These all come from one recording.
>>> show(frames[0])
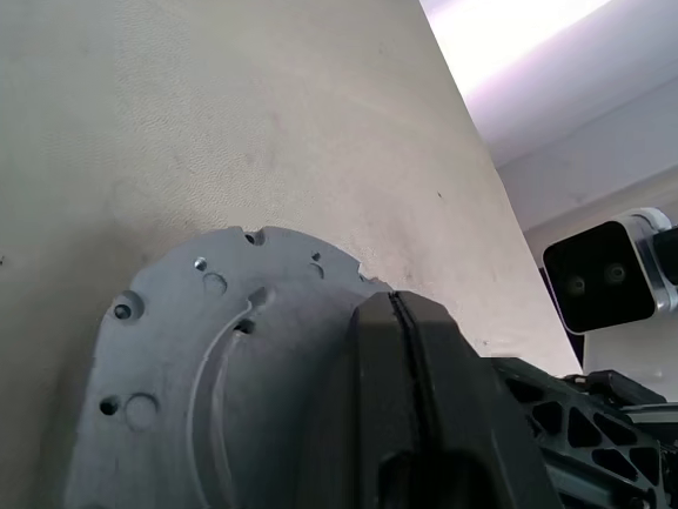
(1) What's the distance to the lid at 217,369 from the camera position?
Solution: 8.4cm.
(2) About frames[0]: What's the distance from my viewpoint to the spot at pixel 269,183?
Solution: 20.9cm.
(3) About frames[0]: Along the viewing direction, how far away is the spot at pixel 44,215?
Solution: 12.7cm.
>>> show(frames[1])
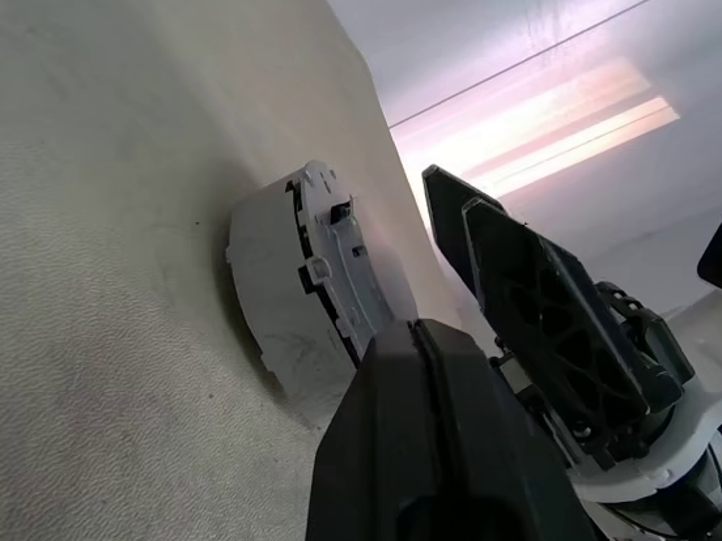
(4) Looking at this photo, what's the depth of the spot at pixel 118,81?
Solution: 17.6cm.
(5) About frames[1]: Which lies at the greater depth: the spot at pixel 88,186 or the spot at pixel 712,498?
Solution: The spot at pixel 712,498.
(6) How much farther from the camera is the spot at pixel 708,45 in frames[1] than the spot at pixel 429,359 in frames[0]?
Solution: 84.6cm.
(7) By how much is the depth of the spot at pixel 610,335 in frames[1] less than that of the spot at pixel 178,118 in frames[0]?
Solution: 5.1cm.
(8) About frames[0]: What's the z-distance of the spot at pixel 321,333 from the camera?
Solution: 10.2cm.
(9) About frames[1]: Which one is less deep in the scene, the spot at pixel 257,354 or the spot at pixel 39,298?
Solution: The spot at pixel 39,298.
